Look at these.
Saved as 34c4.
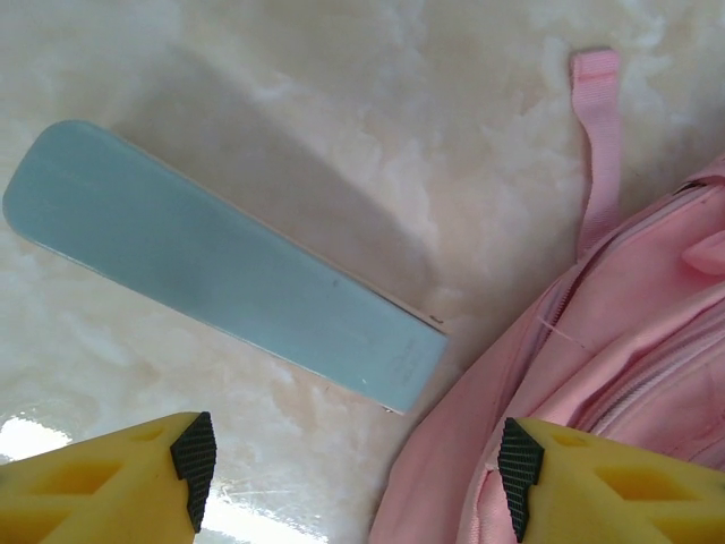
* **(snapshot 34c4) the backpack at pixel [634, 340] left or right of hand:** right
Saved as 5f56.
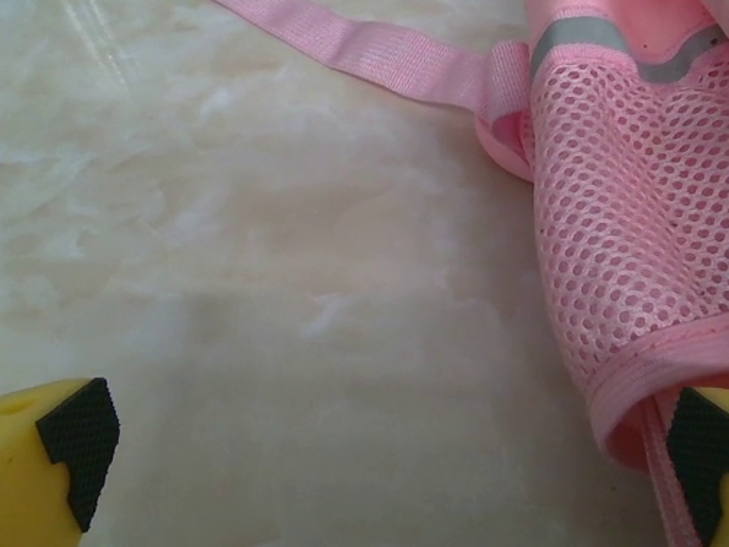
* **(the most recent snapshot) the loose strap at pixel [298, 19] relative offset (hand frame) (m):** 0.04 left; 0.03 up; 0.20 forward
